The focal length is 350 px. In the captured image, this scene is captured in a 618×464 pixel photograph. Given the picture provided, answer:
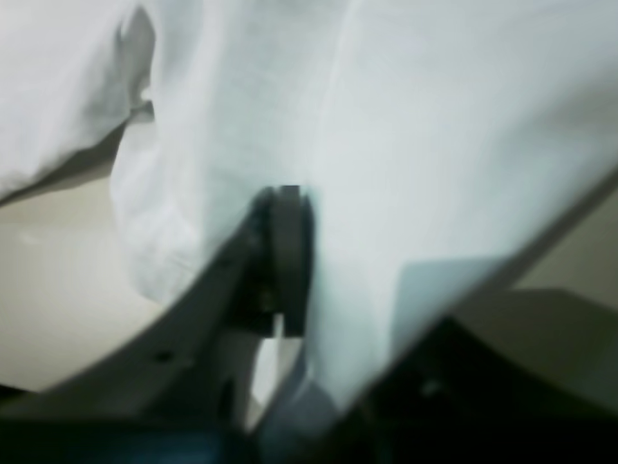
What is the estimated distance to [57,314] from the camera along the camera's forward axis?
18.7 cm

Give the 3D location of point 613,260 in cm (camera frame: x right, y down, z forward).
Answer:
(9.4, 0.9, 10.2)

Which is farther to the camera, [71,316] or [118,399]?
[71,316]

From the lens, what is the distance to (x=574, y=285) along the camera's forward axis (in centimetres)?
10.7

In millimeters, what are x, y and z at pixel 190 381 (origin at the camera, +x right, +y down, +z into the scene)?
(-18, 23, 54)

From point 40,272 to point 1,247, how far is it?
34 millimetres

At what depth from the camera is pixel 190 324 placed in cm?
6.5

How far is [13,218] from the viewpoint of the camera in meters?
0.20

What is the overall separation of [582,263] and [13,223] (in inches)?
10.26

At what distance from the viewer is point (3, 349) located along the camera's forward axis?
0.21 meters

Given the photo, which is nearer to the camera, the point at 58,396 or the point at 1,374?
the point at 58,396

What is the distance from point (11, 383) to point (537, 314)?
0.880 ft

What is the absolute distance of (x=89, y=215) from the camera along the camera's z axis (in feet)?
0.57

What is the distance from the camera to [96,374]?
0.178ft

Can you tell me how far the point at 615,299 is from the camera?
103 millimetres
